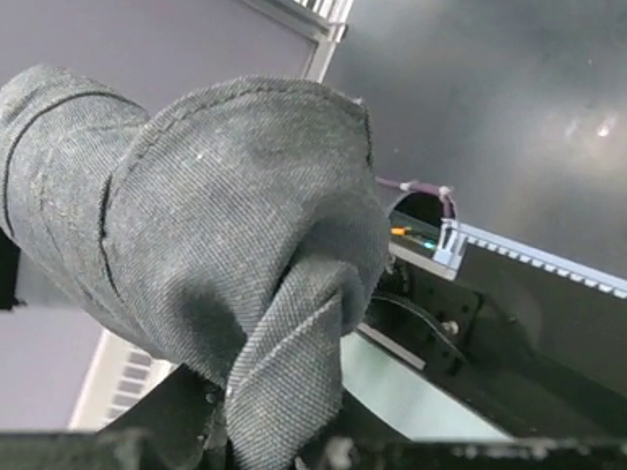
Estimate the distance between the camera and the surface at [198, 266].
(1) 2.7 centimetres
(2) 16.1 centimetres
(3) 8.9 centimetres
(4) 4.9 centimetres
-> (3)
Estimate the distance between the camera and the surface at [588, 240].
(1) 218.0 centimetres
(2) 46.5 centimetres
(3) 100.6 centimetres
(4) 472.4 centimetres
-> (2)
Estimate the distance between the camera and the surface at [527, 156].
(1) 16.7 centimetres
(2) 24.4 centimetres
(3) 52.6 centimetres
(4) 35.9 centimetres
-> (3)
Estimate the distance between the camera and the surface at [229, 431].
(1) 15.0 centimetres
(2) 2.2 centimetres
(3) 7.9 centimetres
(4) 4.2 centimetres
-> (3)
